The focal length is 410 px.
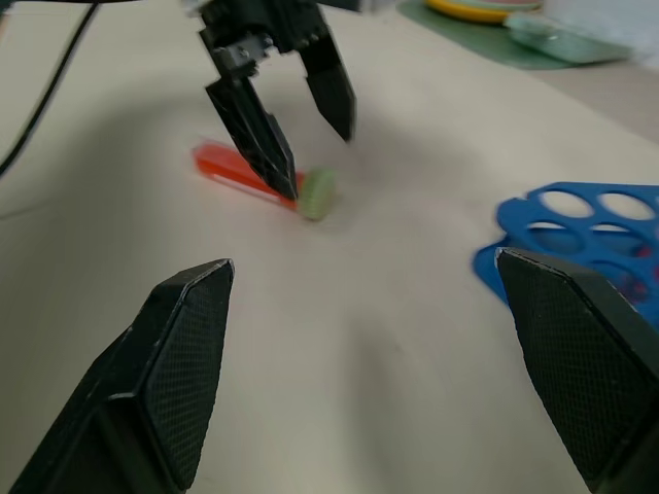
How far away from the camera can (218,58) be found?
0.673ft

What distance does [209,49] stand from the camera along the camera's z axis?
0.693ft

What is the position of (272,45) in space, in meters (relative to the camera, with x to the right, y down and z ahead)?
(-0.029, -0.112, 0.226)

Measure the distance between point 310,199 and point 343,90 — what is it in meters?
0.074

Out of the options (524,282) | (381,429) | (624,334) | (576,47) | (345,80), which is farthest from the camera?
(576,47)

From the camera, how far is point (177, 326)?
67 mm

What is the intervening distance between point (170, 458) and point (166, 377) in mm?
13

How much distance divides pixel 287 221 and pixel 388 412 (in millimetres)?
143

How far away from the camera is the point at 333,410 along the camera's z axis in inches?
7.13

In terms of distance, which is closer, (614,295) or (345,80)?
(614,295)

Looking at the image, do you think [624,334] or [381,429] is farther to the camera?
[381,429]

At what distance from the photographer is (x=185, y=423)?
0.068 metres

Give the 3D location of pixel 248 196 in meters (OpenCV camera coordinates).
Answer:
(-0.055, -0.037, 0.294)

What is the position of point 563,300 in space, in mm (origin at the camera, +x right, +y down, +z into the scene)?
(43, 10, 73)

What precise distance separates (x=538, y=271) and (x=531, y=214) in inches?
6.61

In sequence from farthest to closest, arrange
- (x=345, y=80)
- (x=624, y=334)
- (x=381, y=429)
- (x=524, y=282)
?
(x=345, y=80) > (x=381, y=429) > (x=524, y=282) > (x=624, y=334)

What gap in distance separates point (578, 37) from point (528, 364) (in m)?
0.619

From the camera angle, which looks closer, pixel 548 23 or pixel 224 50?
pixel 224 50

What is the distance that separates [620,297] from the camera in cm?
6.9

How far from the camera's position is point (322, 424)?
17.5 cm

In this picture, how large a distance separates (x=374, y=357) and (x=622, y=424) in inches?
5.86

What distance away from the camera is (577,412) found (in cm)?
7.0

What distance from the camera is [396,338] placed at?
21.4cm
